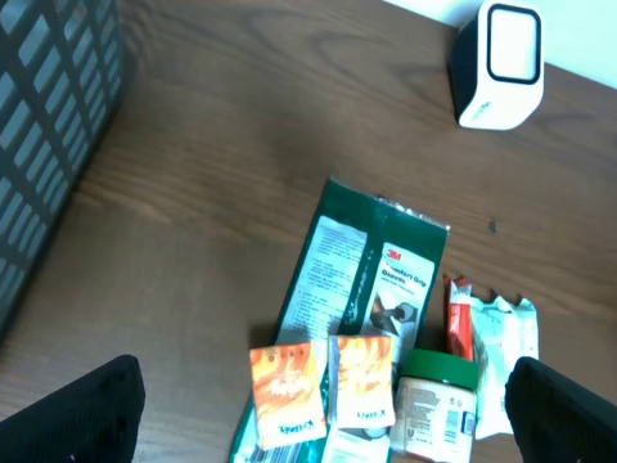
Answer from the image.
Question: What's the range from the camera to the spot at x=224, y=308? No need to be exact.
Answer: 0.38 metres

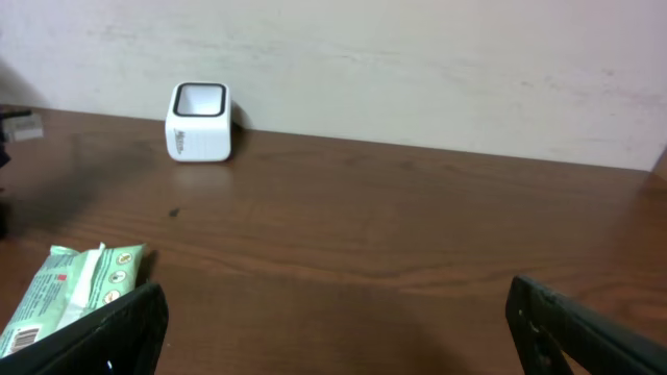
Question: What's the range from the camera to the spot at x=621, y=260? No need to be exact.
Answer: 0.38 metres

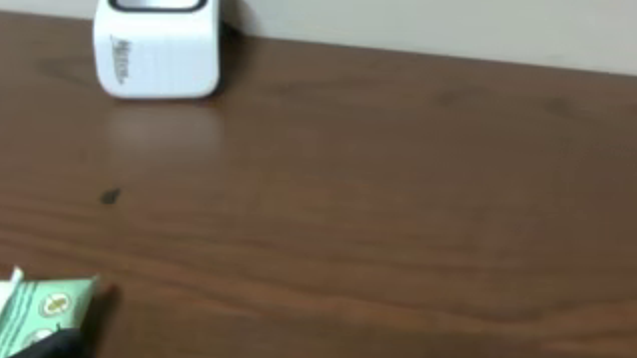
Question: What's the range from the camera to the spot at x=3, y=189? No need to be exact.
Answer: 0.42 metres

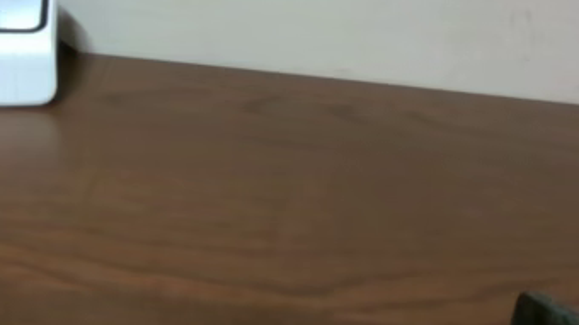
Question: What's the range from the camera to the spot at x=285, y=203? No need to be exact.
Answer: 0.41 metres

